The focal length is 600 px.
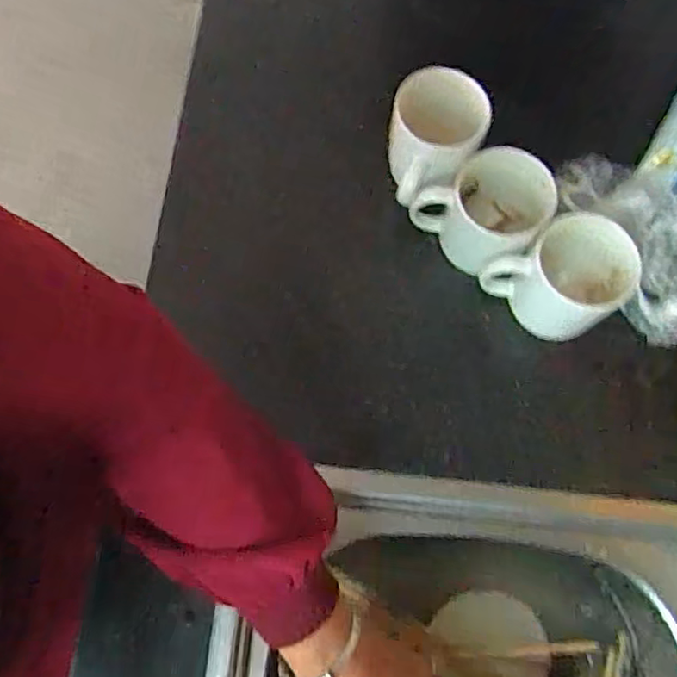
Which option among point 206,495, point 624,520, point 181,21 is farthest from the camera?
point 181,21

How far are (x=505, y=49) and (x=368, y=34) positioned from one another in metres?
0.240

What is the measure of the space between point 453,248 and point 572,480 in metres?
0.209

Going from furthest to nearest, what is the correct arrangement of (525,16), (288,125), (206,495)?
(525,16), (288,125), (206,495)

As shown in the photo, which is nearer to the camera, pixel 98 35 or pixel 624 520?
pixel 624 520

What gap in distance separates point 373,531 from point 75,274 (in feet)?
0.977

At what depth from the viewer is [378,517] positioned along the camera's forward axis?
1.508ft

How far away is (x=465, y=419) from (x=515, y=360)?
0.066 m

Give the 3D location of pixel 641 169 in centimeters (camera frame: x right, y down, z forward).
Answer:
(26.2, -14.7, 52.1)

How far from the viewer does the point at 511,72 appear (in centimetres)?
106.6

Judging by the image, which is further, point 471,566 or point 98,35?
point 98,35

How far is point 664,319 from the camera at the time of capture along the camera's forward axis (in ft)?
1.554

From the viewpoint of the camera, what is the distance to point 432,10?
39.55 inches

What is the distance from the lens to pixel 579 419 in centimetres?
48.0

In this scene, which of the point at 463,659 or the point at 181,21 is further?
the point at 181,21

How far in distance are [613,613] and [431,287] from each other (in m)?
0.313

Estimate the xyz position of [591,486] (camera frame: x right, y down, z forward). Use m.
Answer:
(0.195, 0.114, 0.462)

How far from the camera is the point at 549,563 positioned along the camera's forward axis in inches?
20.18

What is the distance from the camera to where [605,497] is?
459mm

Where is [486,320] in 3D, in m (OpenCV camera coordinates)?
(0.123, -0.015, 0.501)

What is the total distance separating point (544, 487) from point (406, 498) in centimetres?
10.8

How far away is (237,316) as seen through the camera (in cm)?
49.8

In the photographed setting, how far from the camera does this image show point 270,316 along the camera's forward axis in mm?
502
